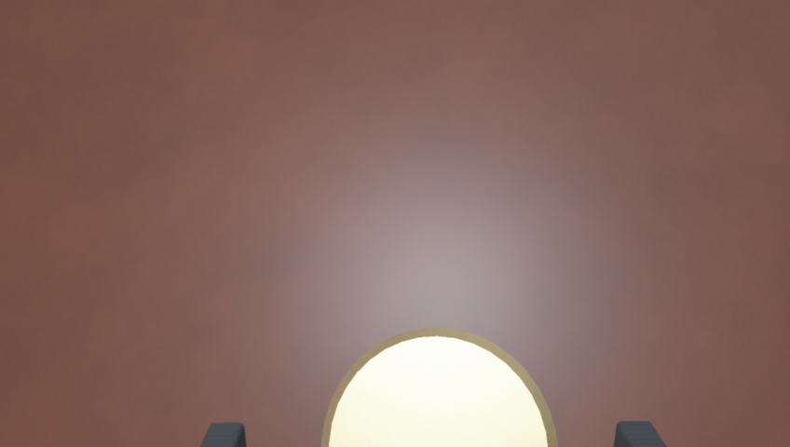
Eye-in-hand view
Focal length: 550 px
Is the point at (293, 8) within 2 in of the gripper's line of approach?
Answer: No
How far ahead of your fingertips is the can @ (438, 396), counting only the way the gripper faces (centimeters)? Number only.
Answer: 6.7
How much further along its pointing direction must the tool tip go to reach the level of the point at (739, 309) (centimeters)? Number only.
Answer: 10.2
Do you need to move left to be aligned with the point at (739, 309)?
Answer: No
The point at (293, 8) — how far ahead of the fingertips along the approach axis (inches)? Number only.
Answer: 8.8
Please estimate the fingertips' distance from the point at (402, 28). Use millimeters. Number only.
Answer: 226
